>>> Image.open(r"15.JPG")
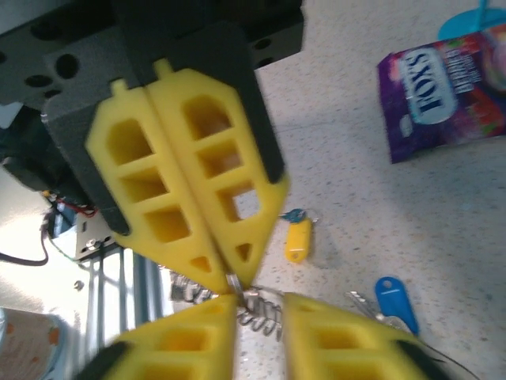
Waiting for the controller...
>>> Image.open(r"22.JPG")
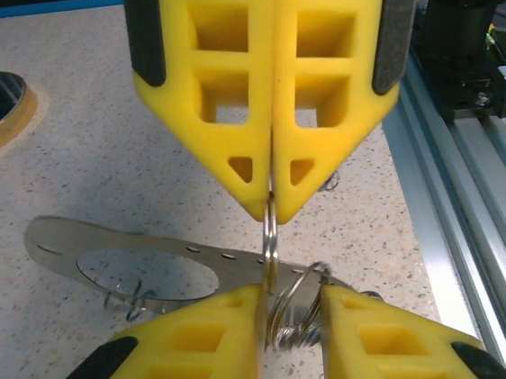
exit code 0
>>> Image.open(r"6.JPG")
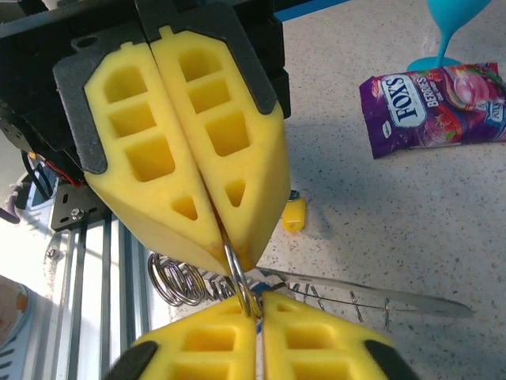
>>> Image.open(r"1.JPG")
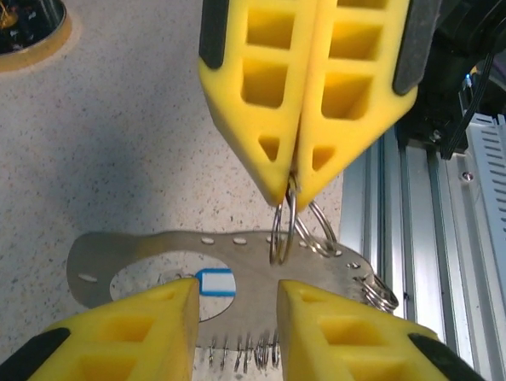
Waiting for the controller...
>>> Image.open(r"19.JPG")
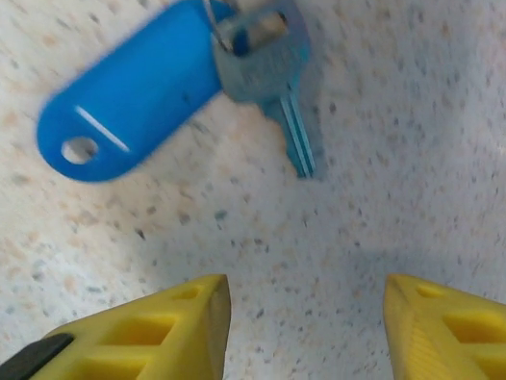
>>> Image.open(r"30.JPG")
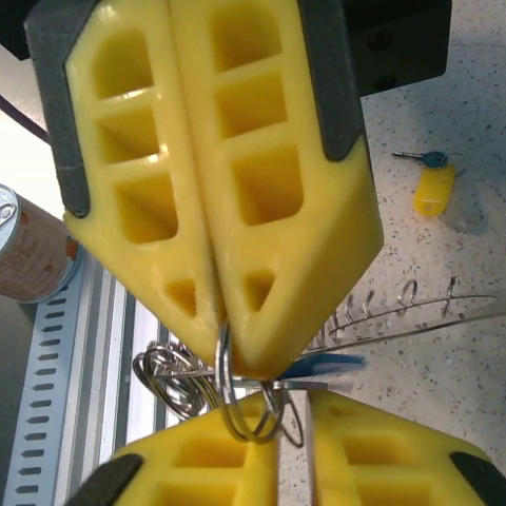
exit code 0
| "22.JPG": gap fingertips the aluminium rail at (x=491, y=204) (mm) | 221 |
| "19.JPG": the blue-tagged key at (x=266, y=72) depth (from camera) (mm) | 86 |
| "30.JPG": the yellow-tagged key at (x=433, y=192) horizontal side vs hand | right |
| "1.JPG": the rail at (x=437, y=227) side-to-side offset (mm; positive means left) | -183 |
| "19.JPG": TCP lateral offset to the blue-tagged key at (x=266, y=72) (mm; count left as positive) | 9 |
